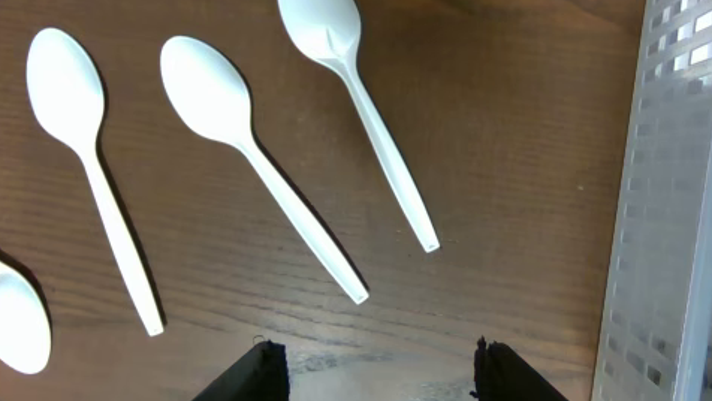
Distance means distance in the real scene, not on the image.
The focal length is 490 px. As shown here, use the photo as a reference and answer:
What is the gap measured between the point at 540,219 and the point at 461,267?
49 mm

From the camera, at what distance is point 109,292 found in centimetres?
26.1

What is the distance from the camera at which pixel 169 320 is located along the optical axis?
261mm

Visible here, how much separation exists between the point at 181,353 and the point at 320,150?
0.13m

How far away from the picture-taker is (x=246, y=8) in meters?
0.25

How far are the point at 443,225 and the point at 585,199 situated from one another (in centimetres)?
7.7

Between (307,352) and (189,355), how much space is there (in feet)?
0.21

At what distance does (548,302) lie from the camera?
25.5 centimetres

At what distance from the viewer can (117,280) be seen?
0.26 metres

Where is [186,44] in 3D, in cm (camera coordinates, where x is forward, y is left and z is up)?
(25.3, 8.7, 8.1)

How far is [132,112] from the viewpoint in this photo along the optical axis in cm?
25.6

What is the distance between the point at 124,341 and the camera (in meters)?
0.26

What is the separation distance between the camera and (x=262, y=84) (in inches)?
9.99

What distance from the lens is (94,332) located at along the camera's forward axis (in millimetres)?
263

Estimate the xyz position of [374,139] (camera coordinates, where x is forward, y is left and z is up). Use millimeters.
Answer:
(253, -10, 31)

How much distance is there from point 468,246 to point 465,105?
0.242 feet

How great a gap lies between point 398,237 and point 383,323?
0.05 meters

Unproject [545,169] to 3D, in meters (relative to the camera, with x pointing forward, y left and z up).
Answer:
(0.251, -0.100, 0.016)
